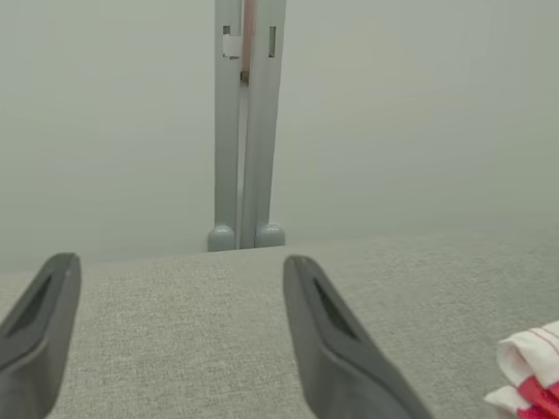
| lens-to-spot at [184, 248] distance | 70.9 cm |
| the grey post at pixel [261, 109] to the spot at [553, 23] dist | 38.3 cm |
| farther one between the grey post at pixel [261, 109] and the spot at [358, 345] | The grey post at pixel [261, 109] |
